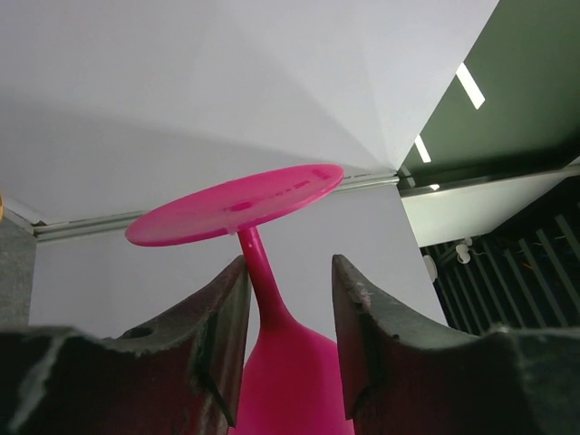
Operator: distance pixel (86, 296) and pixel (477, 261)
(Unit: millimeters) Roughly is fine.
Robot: 2354 mm.
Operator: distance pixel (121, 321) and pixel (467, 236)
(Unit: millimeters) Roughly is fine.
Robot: 2161 mm.
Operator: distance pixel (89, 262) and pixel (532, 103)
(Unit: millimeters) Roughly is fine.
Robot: 1795 mm.
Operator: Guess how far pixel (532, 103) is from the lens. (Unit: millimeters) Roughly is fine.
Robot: 1536 mm.
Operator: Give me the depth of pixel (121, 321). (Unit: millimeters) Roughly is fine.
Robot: 805 mm.
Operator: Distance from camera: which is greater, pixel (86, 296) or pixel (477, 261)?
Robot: Pixel (477, 261).
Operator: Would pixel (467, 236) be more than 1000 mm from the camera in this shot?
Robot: Yes.
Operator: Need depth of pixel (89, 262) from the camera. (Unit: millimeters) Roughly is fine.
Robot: 860 mm.
